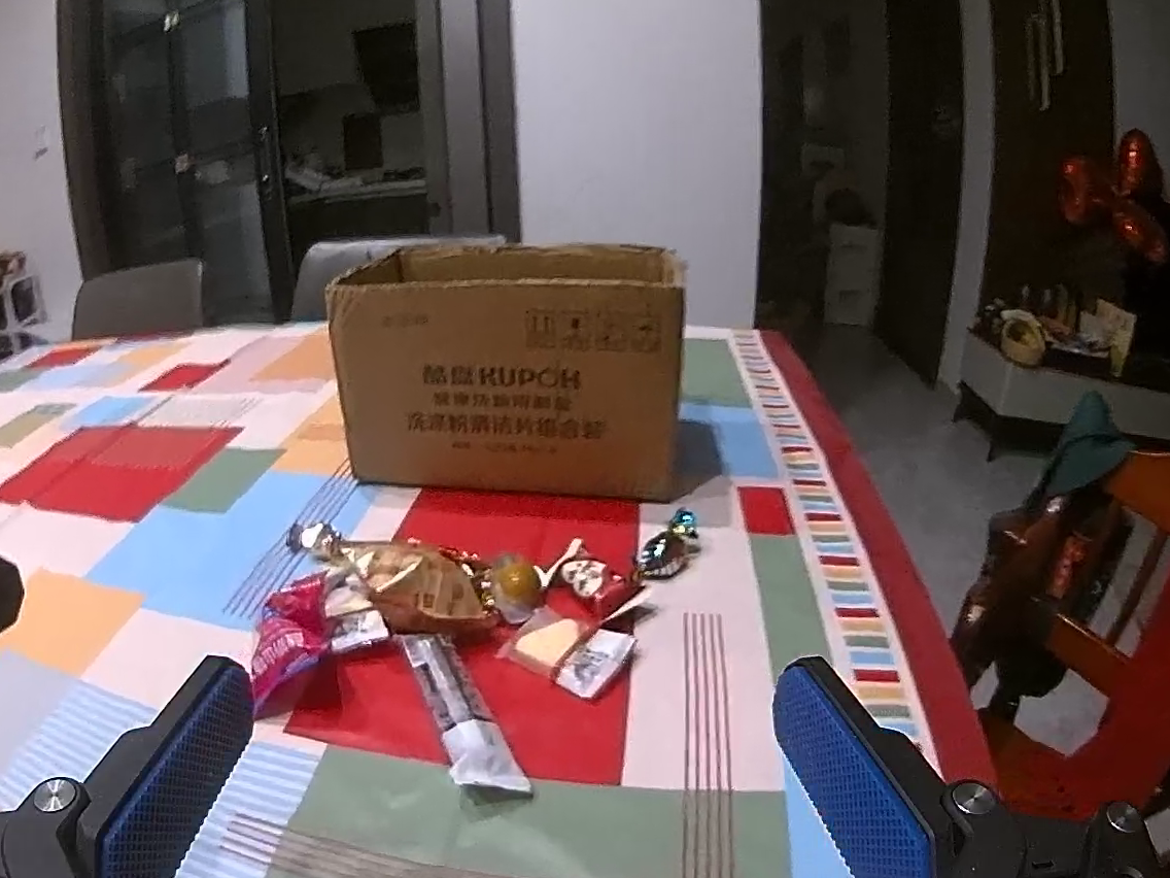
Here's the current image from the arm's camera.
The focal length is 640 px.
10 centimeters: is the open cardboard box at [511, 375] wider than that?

Yep

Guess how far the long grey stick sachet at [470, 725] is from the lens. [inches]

About 10.0 inches

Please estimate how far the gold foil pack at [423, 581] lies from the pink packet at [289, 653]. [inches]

About 3.0 inches

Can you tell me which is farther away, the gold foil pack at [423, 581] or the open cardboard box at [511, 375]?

The open cardboard box

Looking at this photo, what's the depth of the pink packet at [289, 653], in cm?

About 27.9 centimeters

